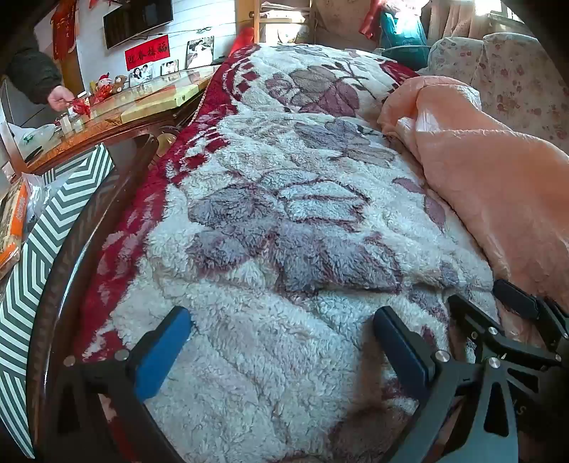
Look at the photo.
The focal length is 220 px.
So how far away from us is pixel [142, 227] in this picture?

about 5.7 inches

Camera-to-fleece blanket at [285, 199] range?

about 6.1 inches

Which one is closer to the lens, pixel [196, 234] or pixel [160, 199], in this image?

pixel [196, 234]

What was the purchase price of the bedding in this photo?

The photo cannot show that.

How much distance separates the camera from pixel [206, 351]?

about 3.7 inches

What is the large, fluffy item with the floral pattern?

A plush blanket.

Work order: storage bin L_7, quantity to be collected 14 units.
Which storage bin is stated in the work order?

The work order states storage bin L_7.

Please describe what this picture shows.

The picture shows a bed with a fluffy floral blanket and a peach-coloured cloth on it, beside a cluttered wooden surface, with black gripper fingers in the foreground.

